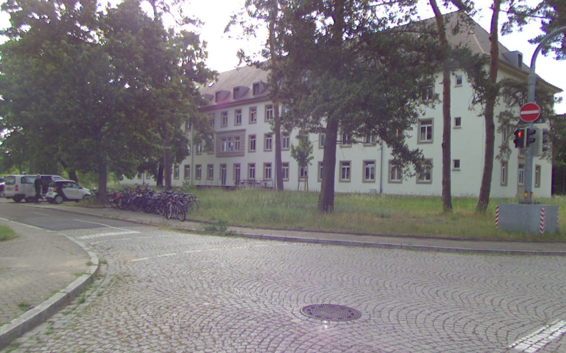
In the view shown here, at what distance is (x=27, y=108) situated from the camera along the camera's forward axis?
23.3 m

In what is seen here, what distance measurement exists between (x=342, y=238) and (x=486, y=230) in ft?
16.1

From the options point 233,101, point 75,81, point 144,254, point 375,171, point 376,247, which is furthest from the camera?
point 233,101

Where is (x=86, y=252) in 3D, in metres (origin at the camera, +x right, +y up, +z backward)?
(-4.33, -1.60, -10.20)

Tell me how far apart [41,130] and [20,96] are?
199 centimetres

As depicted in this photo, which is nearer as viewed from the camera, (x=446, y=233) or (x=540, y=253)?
(x=540, y=253)

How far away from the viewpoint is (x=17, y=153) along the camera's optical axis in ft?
144

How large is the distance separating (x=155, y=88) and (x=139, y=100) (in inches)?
151

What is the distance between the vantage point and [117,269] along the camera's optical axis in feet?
28.3

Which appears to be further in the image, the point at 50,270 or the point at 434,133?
the point at 434,133

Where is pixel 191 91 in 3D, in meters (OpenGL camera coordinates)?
(-12.38, 11.06, -64.12)

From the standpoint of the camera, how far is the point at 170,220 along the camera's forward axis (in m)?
18.4

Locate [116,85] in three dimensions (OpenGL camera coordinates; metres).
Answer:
(-9.45, 4.99, -26.51)

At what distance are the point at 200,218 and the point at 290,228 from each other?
4.34 metres

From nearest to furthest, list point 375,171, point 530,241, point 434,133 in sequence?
point 530,241 < point 434,133 < point 375,171

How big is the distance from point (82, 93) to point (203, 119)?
3601 centimetres

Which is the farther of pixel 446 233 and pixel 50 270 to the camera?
pixel 446 233

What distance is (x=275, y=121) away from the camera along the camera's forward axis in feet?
63.2

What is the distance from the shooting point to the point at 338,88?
50.6 feet

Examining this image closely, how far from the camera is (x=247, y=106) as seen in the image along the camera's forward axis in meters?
61.3

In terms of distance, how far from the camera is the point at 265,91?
66.9 feet

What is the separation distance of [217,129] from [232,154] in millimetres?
4531

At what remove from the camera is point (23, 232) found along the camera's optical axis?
1331 cm
